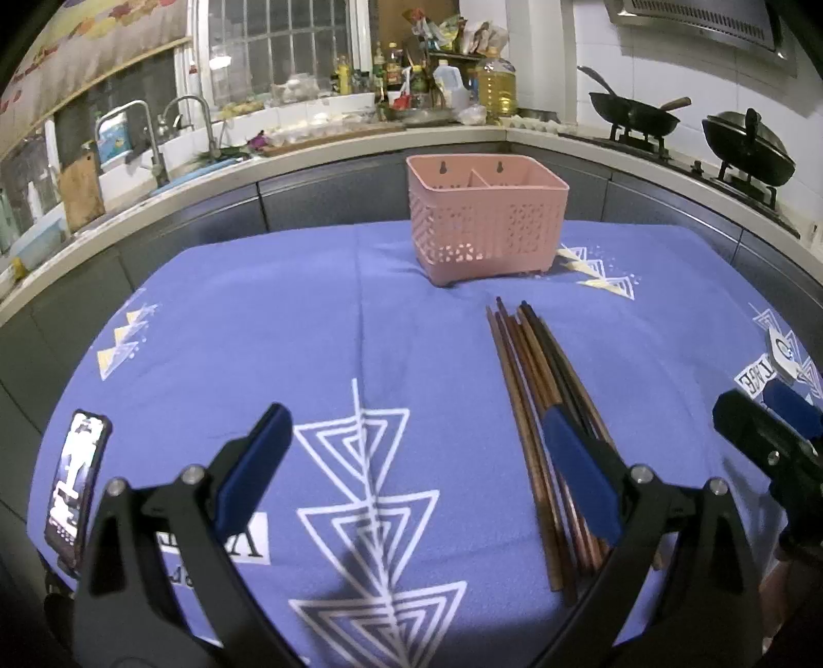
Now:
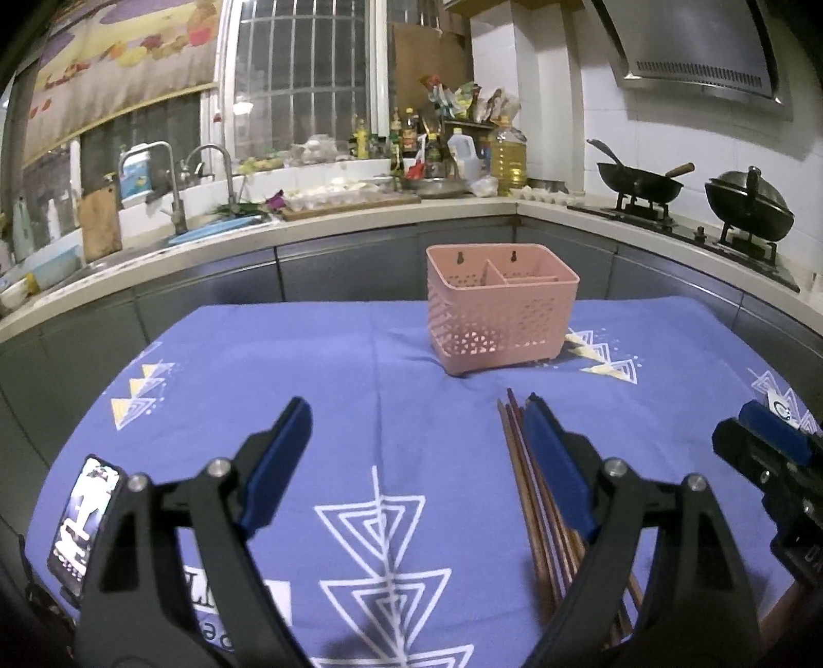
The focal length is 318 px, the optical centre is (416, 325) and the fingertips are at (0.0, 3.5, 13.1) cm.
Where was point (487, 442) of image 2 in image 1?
[478, 351]
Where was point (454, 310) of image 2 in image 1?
[436, 213]
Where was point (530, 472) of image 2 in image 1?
[523, 384]
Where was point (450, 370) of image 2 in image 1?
[436, 279]
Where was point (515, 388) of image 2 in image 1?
[505, 297]
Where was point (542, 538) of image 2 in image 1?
[539, 455]
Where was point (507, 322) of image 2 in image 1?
[494, 228]
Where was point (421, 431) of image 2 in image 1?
[406, 340]
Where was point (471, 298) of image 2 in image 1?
[455, 201]
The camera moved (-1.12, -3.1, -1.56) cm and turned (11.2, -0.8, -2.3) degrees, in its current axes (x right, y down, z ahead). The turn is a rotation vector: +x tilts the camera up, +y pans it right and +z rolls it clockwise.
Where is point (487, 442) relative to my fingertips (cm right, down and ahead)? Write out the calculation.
Same point in image 1: (478, 351)
Lens distortion: too large to triangulate
Depth ≈ 26.0 cm
Right of the camera ≈ 6.1 cm
Down from the camera ≈ 10.3 cm
Offset = (right, down, depth) - fingertips = (6.1, 10.3, 26.0) - (0.0, 3.5, 13.1) = (6.1, 6.8, 12.9) cm
Between the fingers? no
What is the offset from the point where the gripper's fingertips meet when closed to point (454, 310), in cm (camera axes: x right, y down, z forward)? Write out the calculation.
Same point in image 1: (436, 213)
Lens distortion: too large to triangulate
Depth ≈ 30.4 cm
Right of the camera = (x - centre x) · depth / focal length = (454 - 416) · 30.4 / 318 = 3.6 cm
Down from the camera = (y - centre y) · depth / focal length = (310 - 325) · 30.4 / 318 = -1.4 cm
Offset = (right, down, depth) - fingertips = (3.6, -1.4, 30.4) - (0.0, 3.5, 13.1) = (3.6, -4.9, 17.3) cm
Between the fingers? no
